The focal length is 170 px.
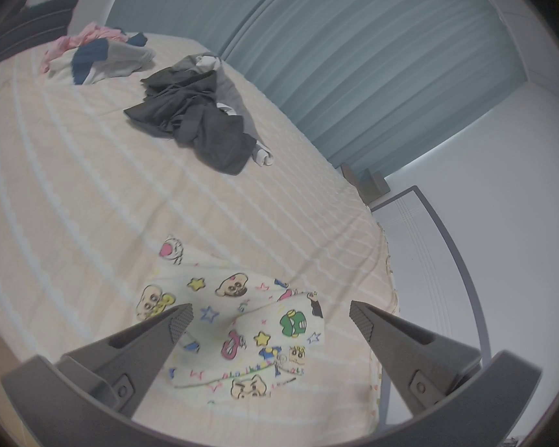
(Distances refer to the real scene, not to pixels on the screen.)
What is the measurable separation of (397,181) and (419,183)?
0.235m

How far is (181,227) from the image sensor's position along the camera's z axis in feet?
0.845

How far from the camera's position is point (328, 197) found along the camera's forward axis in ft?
2.610

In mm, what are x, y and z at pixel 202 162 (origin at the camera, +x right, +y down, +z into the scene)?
(-176, -141, 351)

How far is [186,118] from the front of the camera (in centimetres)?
29.9

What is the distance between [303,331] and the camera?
0.789 ft

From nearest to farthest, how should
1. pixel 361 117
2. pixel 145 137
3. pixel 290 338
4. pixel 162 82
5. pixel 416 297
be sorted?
pixel 290 338, pixel 145 137, pixel 162 82, pixel 416 297, pixel 361 117

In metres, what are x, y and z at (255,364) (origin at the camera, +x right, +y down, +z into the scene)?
(-0.034, 0.207, 0.201)

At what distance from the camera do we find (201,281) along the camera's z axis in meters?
0.209

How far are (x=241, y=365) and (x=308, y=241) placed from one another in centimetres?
37.3

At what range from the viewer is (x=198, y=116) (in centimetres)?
30.5

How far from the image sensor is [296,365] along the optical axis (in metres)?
0.257

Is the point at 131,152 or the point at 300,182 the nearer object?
the point at 131,152

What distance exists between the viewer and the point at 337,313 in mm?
420

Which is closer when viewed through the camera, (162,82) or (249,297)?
(249,297)

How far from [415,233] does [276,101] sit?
1.372 metres

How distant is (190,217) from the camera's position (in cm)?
27.5

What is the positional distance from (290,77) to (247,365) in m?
1.536

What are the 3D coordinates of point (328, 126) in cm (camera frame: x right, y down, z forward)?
(41.2, -79.6, 124.1)

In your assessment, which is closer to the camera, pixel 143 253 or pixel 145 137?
pixel 143 253

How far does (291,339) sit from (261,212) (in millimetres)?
287

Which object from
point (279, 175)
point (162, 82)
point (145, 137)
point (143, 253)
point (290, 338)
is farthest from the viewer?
point (279, 175)

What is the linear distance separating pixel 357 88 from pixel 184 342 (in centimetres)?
158.0
